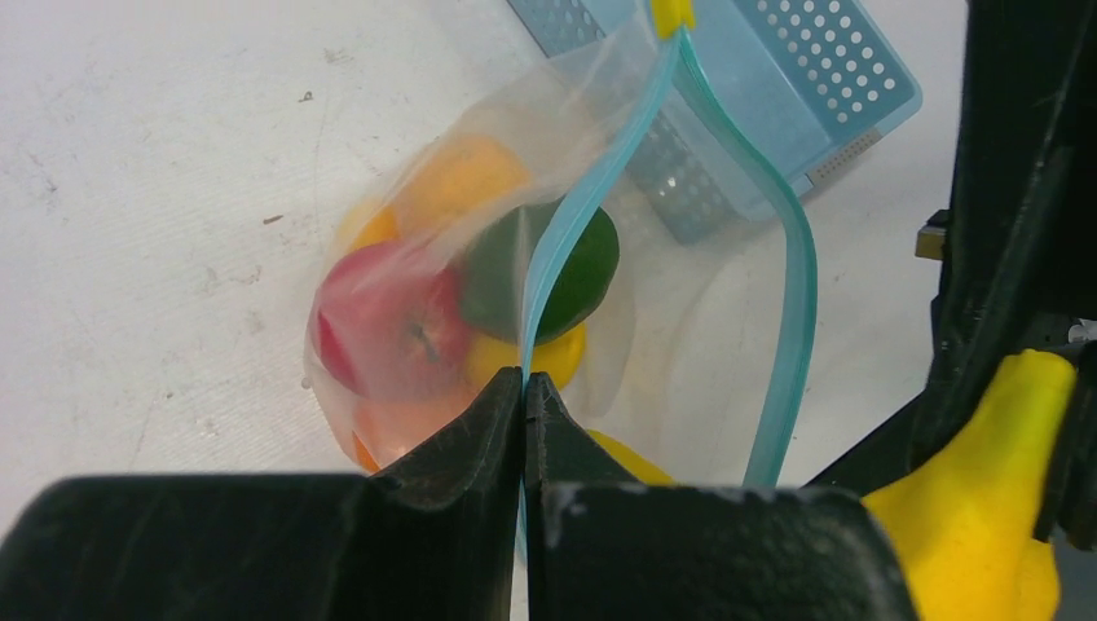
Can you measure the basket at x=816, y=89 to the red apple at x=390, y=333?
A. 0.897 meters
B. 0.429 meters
B. 0.429 meters

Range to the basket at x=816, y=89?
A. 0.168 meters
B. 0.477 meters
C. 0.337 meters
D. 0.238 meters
B. 0.477 meters

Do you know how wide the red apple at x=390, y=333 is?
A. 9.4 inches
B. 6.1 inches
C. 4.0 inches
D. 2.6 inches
D. 2.6 inches

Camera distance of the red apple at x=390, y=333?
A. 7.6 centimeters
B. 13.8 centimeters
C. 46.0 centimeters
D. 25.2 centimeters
D. 25.2 centimeters

